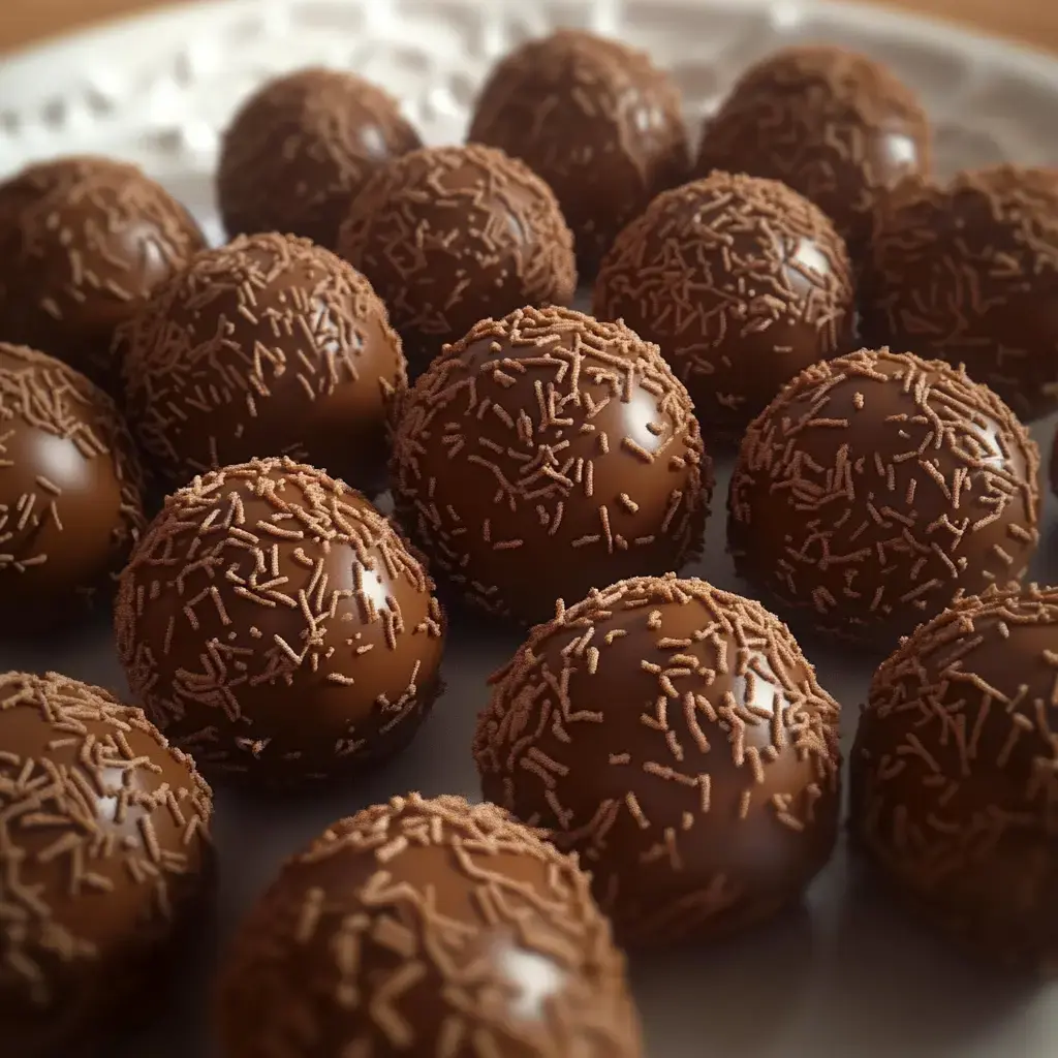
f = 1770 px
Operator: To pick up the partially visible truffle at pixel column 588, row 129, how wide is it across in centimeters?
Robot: 2.7
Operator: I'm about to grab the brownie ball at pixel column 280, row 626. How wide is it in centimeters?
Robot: 2.9
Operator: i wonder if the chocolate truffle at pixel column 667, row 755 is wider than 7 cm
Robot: No.
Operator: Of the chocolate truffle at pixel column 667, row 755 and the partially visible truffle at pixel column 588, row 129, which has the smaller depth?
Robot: chocolate truffle
